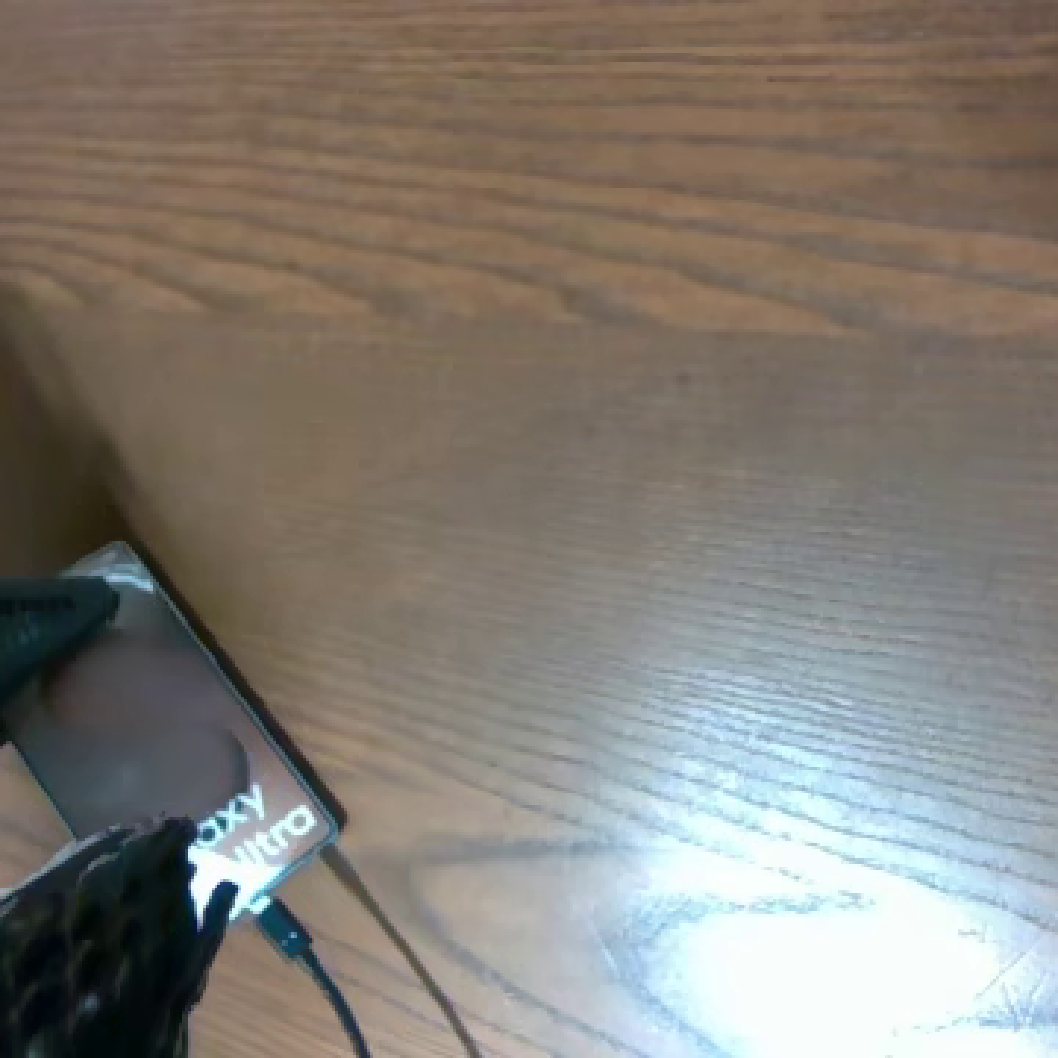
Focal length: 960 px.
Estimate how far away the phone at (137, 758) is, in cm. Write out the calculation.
Physical span ≈ 8.7 cm
Edges: (62, 819), (239, 678)
Span in pixels = sqrt((239 - 62)^2 + (819 - 678)^2) = 226 px
Depth = focal length * physical span / span in pixels = 960 * 8.7 / 226 = 37.0 cm
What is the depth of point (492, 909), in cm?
36.1
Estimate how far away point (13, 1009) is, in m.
0.070
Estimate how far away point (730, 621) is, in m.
0.318
